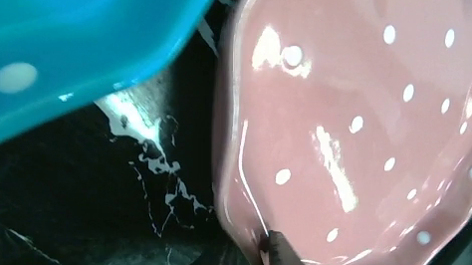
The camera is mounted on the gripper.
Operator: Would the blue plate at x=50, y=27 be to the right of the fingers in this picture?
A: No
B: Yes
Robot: A
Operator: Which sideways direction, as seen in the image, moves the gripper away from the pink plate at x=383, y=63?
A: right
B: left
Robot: B
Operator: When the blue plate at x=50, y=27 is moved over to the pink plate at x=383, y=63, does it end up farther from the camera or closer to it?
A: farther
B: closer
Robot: A
